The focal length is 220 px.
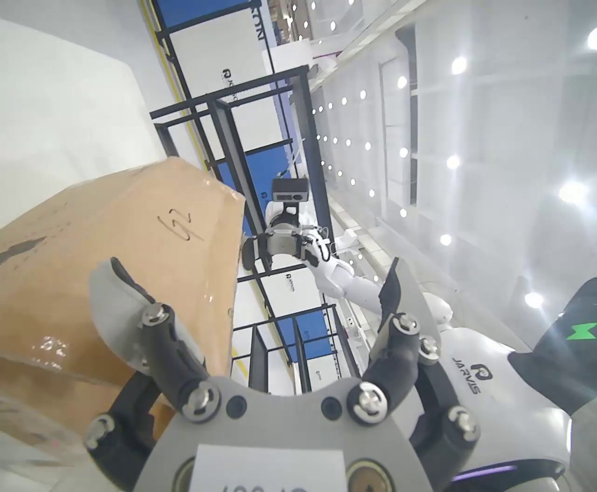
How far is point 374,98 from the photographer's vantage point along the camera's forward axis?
4681mm

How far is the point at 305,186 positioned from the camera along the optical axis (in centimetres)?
37.9

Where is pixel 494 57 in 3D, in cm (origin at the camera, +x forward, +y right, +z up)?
(281.9, 300.1, 276.3)

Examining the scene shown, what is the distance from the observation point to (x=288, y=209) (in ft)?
1.509

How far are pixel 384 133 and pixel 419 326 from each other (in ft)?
18.967

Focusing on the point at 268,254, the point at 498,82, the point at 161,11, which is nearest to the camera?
the point at 268,254

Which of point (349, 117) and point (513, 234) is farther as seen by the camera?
point (349, 117)

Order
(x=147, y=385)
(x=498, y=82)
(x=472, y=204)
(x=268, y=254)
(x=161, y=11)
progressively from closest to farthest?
(x=147, y=385) → (x=268, y=254) → (x=161, y=11) → (x=498, y=82) → (x=472, y=204)

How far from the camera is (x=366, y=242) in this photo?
5742 millimetres

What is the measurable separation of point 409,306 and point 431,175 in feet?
17.373

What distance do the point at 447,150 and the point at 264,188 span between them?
3.433 metres

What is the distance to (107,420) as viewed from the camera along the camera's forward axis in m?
0.066

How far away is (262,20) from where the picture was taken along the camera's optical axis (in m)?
2.219

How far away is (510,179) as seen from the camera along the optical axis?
3.239 meters

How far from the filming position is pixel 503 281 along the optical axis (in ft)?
12.524

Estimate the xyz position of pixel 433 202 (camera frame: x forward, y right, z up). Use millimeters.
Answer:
(4458, 3022, 963)

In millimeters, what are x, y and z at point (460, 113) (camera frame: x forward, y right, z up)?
(3502, 2912, 2264)

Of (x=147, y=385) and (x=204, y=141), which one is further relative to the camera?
(x=204, y=141)

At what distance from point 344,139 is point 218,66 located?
424.1 centimetres

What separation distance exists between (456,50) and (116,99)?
497.5 cm

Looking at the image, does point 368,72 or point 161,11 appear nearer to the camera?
point 161,11

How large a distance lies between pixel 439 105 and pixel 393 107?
916 mm

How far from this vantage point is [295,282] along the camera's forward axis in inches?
149.53
